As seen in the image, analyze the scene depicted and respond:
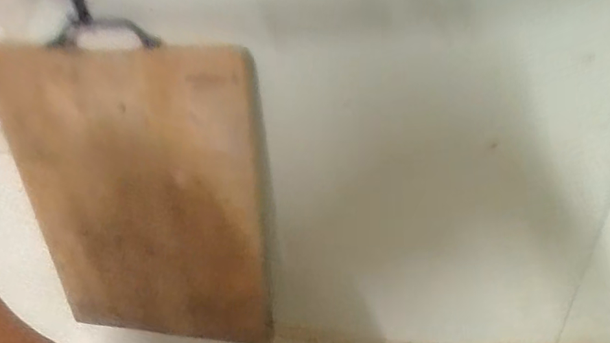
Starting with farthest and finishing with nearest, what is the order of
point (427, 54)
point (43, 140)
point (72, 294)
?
point (72, 294) > point (43, 140) > point (427, 54)

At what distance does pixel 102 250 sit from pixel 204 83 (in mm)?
277

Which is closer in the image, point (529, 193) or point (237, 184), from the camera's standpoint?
point (237, 184)

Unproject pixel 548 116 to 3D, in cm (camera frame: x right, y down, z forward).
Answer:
(25.5, -5.8, 49.7)

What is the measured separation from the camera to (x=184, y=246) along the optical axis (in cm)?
55.5

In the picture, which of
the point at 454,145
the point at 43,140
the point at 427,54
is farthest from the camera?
the point at 454,145

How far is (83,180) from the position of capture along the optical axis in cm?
53.1

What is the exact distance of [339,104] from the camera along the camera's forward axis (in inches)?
22.12

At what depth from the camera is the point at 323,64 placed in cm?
51.4

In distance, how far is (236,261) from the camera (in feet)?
1.820

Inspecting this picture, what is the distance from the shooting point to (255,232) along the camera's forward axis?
0.533 metres

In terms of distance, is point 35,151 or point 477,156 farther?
point 477,156

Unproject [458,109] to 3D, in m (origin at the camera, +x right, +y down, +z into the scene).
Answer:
(0.170, -0.069, 0.524)

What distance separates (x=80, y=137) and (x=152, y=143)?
0.265ft

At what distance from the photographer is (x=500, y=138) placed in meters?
0.541

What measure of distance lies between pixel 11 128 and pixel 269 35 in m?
0.297

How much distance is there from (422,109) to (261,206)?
210 mm

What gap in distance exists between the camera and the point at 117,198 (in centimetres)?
53.9

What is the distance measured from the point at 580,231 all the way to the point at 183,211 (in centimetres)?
47.1

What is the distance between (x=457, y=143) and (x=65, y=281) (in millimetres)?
552

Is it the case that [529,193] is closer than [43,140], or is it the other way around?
[43,140]

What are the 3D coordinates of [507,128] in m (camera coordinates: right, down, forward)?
(0.225, -0.048, 0.527)

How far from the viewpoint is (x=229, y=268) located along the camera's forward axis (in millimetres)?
560
